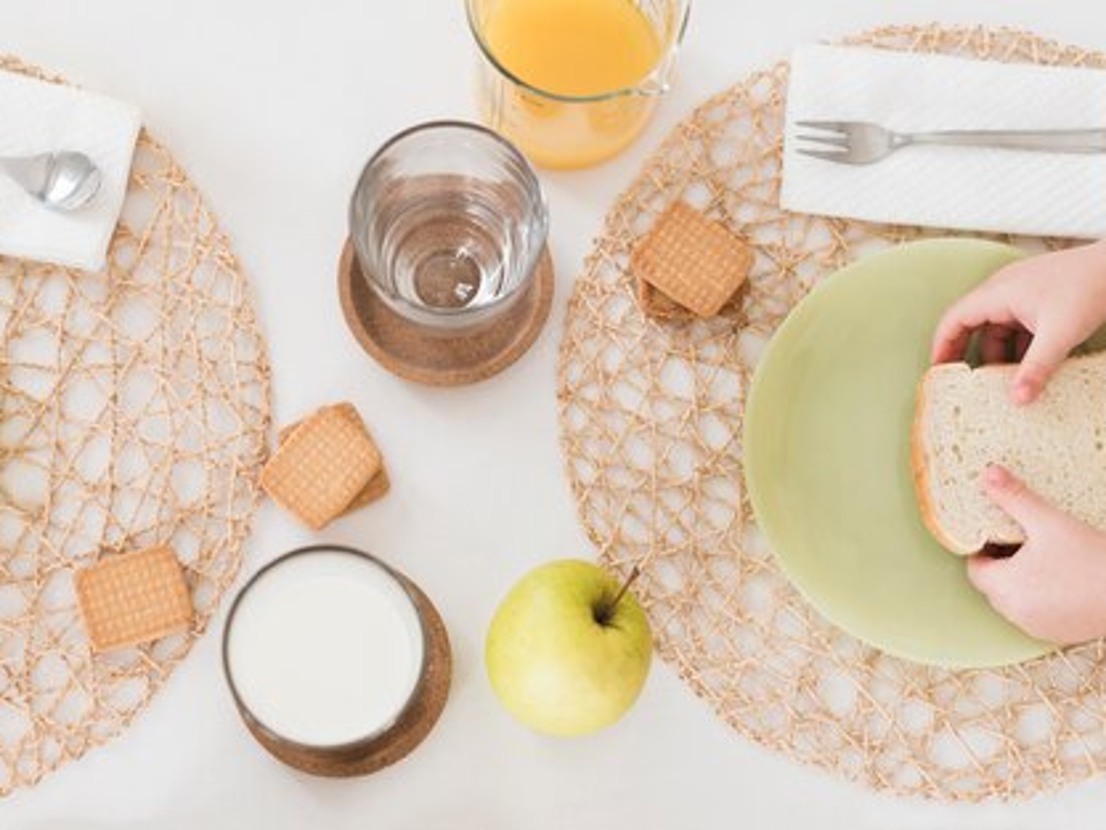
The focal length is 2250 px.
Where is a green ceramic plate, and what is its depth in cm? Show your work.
Location: (868, 462)
Endpoints: (879, 255), (911, 658)
Apparent span = √((911 − 879)² + (658 − 255)²) = 404 px
Physical span ≈ 19.6 cm
Distance = focal length × physical span ÷ apparent span = 2250 × 19.6 ÷ 404 = 109.2 cm
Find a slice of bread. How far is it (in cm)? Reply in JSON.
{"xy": [1027, 446], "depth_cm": 107.7}
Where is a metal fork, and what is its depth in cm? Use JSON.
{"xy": [892, 141], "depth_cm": 111.5}
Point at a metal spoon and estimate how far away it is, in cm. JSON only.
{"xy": [25, 171], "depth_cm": 111.2}
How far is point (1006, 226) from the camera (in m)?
1.11
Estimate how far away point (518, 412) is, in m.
1.12
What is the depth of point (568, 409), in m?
1.11
